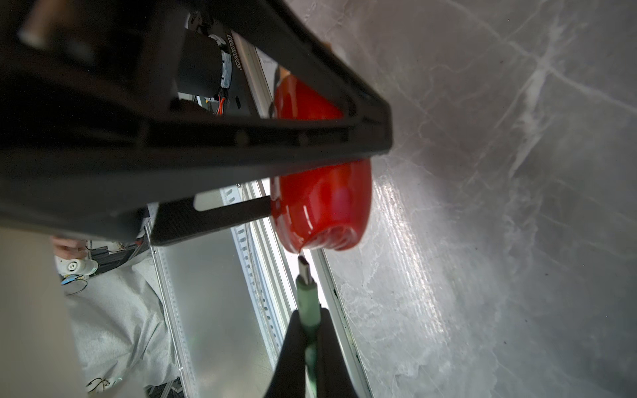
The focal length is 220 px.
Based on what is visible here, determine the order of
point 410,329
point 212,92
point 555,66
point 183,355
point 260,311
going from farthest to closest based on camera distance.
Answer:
point 183,355 → point 260,311 → point 212,92 → point 410,329 → point 555,66

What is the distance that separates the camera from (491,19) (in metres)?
0.119

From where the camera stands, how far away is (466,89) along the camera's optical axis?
130 millimetres

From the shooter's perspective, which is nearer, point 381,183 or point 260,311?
point 381,183

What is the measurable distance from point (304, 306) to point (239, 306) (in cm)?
30.0

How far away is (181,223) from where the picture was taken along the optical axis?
0.327 ft

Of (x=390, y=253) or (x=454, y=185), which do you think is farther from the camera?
(x=390, y=253)

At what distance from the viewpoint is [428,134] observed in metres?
0.145

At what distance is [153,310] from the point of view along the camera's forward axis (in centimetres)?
74.3

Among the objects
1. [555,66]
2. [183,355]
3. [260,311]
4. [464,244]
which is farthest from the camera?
[183,355]

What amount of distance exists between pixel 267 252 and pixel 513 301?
220mm

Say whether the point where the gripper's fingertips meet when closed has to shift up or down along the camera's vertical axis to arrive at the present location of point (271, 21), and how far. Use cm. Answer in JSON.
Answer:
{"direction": "up", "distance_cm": 9.0}

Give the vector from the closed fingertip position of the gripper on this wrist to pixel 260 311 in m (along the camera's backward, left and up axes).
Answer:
(-0.202, 0.069, -0.095)

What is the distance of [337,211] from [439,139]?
109 mm

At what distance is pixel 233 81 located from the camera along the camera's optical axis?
26.9cm

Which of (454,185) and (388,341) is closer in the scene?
(454,185)

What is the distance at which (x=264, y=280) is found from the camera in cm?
28.3

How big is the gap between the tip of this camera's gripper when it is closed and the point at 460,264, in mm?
106

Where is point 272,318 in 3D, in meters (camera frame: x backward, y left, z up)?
(-0.281, 0.049, -0.146)

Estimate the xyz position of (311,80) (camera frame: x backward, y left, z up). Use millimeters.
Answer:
(-64, 0, 30)

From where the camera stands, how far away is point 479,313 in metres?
0.139

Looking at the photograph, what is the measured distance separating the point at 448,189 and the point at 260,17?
0.451 ft

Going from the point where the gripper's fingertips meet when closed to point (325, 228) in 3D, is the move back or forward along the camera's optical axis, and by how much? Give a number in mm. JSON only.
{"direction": "back", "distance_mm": 25}

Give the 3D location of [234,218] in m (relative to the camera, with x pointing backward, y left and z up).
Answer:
(-0.110, 0.038, -0.011)

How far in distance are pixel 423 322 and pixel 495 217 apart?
8.5cm

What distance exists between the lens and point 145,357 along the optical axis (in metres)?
0.689

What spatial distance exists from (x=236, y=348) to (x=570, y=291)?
392 mm
